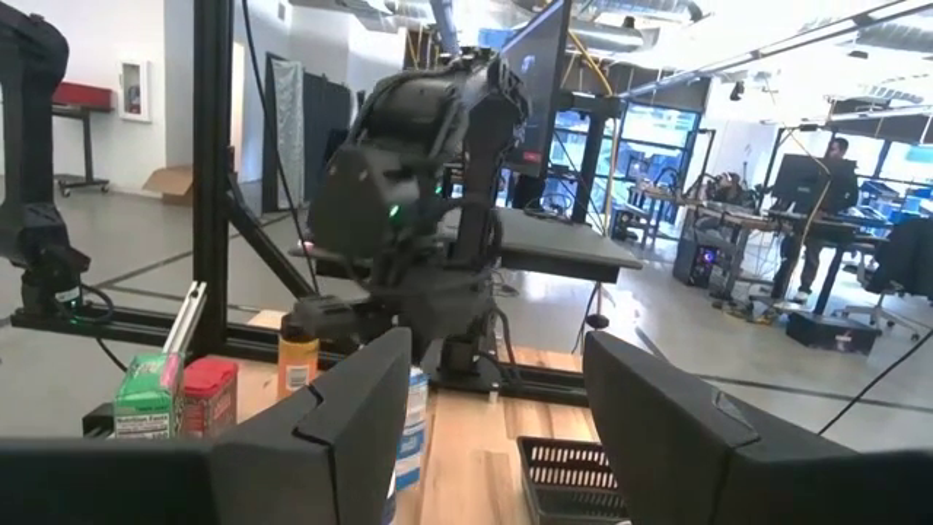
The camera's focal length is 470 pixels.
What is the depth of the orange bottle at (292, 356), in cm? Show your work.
Physical size ≈ 4.4 cm
Endpoints: (278, 356), (316, 357)
Size in the image = sqrt((316 - 278)^2 + (357 - 356)^2) = 38 px
Depth = focal length * physical size / size in the image = 470 * 4.4 / 38 = 54.4 cm
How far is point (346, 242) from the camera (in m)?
0.331
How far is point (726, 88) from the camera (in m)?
4.770
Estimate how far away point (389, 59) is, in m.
5.075
